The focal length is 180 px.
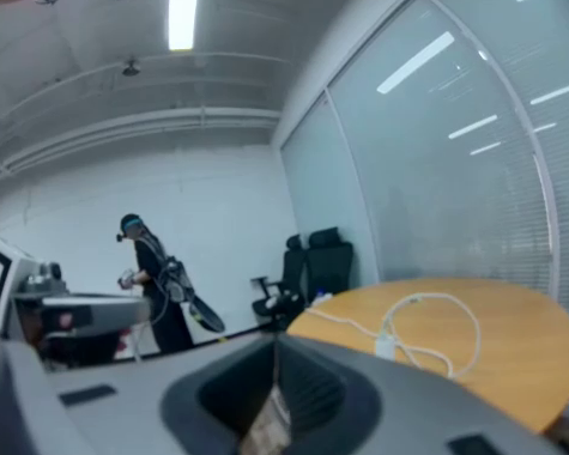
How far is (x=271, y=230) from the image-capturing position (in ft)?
7.860

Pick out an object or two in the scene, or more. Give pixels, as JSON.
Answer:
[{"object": "looped cable", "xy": [452, 307]}]

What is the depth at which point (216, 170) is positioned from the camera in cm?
227.6

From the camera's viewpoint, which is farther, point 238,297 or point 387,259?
point 238,297

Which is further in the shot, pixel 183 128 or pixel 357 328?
pixel 183 128

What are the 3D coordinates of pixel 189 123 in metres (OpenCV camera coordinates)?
(-1.081, -1.235, 1.835)

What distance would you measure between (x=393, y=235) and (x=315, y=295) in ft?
2.815

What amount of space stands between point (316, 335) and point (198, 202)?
82.71 inches

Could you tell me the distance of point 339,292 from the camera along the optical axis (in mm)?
1403

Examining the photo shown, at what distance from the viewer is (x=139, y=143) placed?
1959 millimetres

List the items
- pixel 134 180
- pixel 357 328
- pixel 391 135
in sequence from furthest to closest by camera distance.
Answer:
pixel 134 180 > pixel 391 135 > pixel 357 328

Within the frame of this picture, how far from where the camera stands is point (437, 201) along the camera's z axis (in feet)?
2.681

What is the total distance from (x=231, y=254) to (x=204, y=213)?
61.9cm

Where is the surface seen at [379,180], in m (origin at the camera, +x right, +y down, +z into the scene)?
(0.644, -0.331, 1.159)

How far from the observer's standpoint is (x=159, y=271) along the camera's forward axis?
1148 mm

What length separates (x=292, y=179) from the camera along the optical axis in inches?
87.96

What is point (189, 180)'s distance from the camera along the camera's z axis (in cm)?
213.7

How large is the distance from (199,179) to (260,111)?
3.753ft
